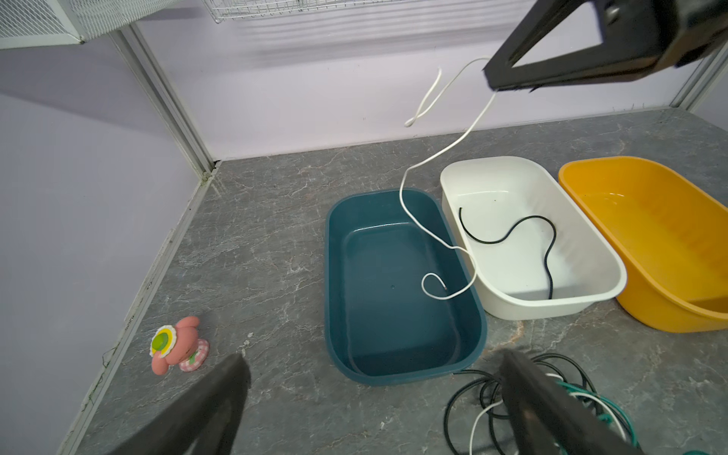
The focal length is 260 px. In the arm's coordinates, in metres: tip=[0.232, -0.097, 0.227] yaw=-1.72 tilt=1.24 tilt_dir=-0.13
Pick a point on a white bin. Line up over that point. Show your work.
White bin: pixel (501, 188)
Spot straight below the gripper: (379, 448)
Offset right in the picture ≈ 0.232 m
Offset up in the picture ≈ 0.328 m
Picture right, in the arm's axes = (cos(yaw), sin(yaw)) = (cos(-1.72), sin(-1.72)) = (-0.149, -0.989)
Picture up, in the arm's axes = (-sin(yaw), cos(yaw)) = (0.989, -0.149)
Move = offset right * picture right + offset up * picture up = 0.232 * (-0.149, -0.989) + 0.328 * (0.989, -0.149) = (0.290, -0.278) m
New position = tip + move = (0.232, -0.097) + (0.290, -0.278) = (0.522, -0.375) m
Distance to move = sqrt(0.290^2 + (-0.278)^2) = 0.402 m
Lined up already (within 0.02 m)? 0.402 >= 0.02, so no
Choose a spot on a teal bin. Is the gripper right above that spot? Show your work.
Teal bin: pixel (400, 337)
Spot straight below the gripper: (379, 448)
Offset right in the picture ≈ 0.030 m
Offset up in the picture ≈ 0.098 m
Picture right, in the arm's axes = (cos(yaw), sin(yaw)) = (cos(-1.72), sin(-1.72)) = (-0.149, -0.989)
Picture up, in the arm's axes = (-sin(yaw), cos(yaw)) = (0.989, -0.149)
Move = offset right * picture right + offset up * picture up = 0.030 * (-0.149, -0.989) + 0.098 * (0.989, -0.149) = (0.092, -0.044) m
New position = tip + move = (0.232, -0.097) + (0.092, -0.044) = (0.324, -0.141) m
Distance to move = sqrt(0.092^2 + (-0.044)^2) = 0.102 m
Lined up (within 0.02 m)? 0.102 >= 0.02, so no
